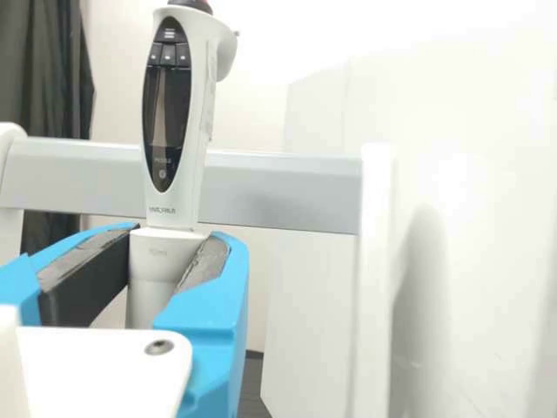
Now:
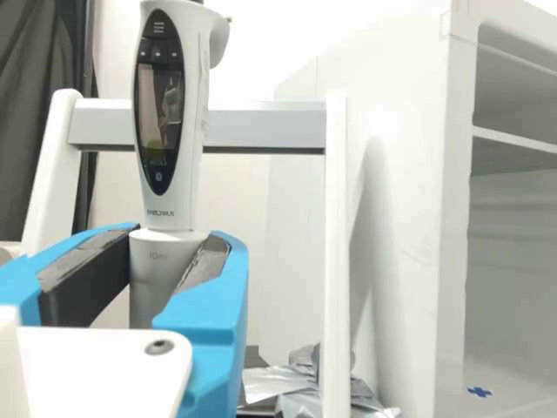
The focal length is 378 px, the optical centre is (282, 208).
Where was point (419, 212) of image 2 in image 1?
[492, 348]
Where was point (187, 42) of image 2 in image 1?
moved
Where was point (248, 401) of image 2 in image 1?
out of view
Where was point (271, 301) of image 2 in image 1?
[275, 342]
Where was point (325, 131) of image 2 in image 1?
[359, 207]
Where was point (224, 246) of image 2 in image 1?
on the gripper
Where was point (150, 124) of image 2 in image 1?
moved
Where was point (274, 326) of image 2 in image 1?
[278, 374]
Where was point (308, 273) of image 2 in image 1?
[322, 341]
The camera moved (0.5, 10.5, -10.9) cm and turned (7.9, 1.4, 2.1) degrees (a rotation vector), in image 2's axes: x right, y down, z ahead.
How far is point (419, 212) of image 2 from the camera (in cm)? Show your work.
Match in image 1: (492, 348)
Lens distortion: small
With the camera's turn undone = (492, 348) rotated by (-7.9, -1.4, -2.1) degrees = (499, 400)
Disparity in y = 400 - 212 = 188 px
Pixels from centre = 400 - 208 = 192 px
Depth = (focal length × move down - pixels from centre × move ahead) / disparity = (378 × 10.5 - 192 × (-10.9)) / 188 = (3969 - (-2092.8)) / 188 = 6061.8 / 188 = 32.2 cm
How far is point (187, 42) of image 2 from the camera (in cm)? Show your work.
Match in image 1: it moved, so can't triangulate
Estimated depth ≈ 11.3 cm
